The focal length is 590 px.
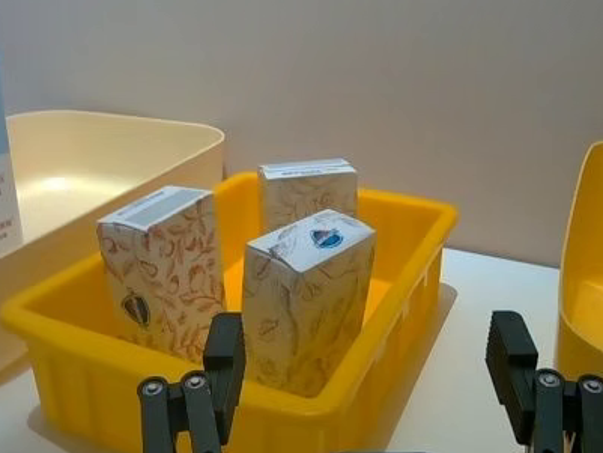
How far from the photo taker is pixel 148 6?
563 mm

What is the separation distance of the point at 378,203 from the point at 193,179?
0.543 feet

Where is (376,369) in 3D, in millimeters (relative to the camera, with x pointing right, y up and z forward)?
(39, -73, 301)

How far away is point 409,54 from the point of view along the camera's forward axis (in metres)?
0.474

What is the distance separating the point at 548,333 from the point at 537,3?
0.238 meters

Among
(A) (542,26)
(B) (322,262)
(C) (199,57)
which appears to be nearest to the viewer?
(B) (322,262)

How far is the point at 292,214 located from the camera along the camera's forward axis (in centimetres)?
38.5

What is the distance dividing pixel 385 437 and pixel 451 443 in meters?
0.035

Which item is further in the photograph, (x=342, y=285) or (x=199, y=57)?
(x=199, y=57)

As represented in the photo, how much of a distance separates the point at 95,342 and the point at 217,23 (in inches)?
14.10

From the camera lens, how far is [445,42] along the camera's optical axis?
1.501 ft

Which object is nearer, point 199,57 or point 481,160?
point 481,160

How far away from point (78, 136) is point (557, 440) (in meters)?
0.601

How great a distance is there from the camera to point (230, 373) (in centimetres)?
15.9

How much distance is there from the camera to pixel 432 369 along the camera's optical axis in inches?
14.38

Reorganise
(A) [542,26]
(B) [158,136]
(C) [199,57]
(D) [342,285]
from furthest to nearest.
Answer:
(B) [158,136] → (C) [199,57] → (A) [542,26] → (D) [342,285]

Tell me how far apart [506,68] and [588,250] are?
0.500 feet

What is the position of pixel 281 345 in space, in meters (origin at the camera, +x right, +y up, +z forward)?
(-0.009, -0.057, 0.287)

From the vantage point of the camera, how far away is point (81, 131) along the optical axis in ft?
2.076

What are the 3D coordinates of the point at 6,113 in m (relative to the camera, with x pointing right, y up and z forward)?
(-0.347, 0.133, 0.709)

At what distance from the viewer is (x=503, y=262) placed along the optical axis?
0.491 meters

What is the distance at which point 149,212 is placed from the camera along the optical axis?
0.321 m

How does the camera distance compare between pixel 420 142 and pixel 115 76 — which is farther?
pixel 115 76
